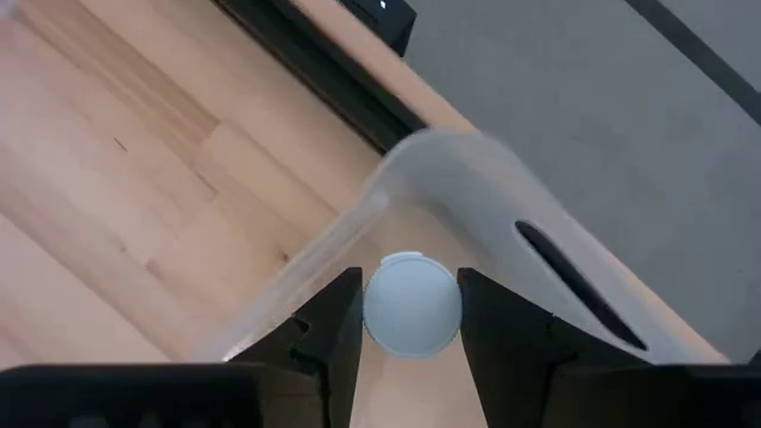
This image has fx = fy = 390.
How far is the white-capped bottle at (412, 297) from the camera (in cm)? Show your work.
Real size ≈ 2.7 cm
Edge pixels: (412, 251), (412, 357)
Size in pixels = 357 − 251 = 106 px
Distance = focal length × real size ÷ size in pixels = 390 × 2.7 ÷ 106 = 9.9 cm
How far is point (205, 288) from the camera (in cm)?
17.1
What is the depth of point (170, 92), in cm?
17.5
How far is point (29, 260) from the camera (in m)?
0.17
